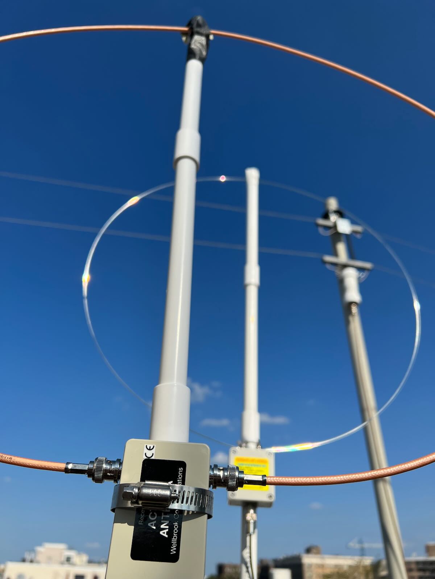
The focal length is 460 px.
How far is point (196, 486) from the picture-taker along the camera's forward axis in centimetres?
120

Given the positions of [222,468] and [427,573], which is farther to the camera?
[427,573]

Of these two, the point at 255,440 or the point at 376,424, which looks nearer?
the point at 255,440

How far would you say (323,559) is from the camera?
167ft

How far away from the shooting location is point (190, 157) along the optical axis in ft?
6.47

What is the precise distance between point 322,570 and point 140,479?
56.0m

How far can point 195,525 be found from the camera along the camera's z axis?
116 centimetres

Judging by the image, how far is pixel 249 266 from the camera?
5.00 m

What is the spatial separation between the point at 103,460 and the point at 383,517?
4.42 meters

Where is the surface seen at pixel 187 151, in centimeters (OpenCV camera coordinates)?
(-13, -60, 197)

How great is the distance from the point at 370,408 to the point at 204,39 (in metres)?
4.49

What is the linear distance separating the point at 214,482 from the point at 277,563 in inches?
2321

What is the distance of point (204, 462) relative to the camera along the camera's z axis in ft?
4.05

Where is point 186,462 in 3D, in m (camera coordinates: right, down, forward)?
(-0.08, 0.46, 1.22)

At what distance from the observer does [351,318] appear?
6.23 m

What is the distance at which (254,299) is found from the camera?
15.8 ft

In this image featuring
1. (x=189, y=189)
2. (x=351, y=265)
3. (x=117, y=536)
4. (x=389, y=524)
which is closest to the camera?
(x=117, y=536)

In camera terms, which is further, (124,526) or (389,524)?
(389,524)

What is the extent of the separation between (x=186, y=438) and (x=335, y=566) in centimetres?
5628

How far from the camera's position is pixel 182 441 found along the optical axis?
1.42 meters

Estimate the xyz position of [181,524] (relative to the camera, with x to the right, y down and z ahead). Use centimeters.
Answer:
(-9, 59, 115)

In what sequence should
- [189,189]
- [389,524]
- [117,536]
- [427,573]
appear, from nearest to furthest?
[117,536]
[189,189]
[389,524]
[427,573]

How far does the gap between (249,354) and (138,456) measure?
130 inches
